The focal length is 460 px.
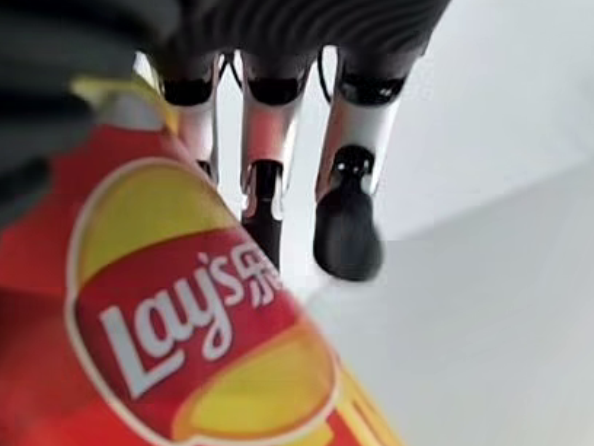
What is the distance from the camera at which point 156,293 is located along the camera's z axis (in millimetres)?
77

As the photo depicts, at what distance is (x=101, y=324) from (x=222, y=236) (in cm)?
2.8

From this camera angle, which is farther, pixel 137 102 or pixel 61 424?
pixel 137 102

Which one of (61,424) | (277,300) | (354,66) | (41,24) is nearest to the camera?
(41,24)

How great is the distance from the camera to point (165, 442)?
68mm

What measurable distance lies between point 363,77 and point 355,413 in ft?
0.266

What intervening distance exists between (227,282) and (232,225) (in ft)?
0.045

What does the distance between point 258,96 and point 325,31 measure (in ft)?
0.186

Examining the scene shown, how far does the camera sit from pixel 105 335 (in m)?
0.071

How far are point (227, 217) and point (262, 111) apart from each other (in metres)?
0.064

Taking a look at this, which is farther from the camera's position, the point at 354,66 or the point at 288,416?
the point at 354,66

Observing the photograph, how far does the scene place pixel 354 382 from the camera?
0.096 metres

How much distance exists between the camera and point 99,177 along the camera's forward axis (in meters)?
0.081

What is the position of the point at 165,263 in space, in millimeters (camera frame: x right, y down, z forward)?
(-23, 7, 79)

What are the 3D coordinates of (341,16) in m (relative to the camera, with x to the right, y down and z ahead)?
(0.007, -0.035, 0.088)

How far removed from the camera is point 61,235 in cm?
7.5

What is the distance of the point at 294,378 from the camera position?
0.083 metres

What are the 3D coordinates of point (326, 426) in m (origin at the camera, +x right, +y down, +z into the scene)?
(0.006, 0.037, 0.081)

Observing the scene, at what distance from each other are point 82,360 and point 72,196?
29 mm

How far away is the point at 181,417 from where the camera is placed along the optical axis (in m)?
0.070

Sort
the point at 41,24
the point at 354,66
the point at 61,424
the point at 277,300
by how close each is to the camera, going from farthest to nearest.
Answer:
the point at 354,66
the point at 277,300
the point at 61,424
the point at 41,24

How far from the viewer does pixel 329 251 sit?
0.126 m
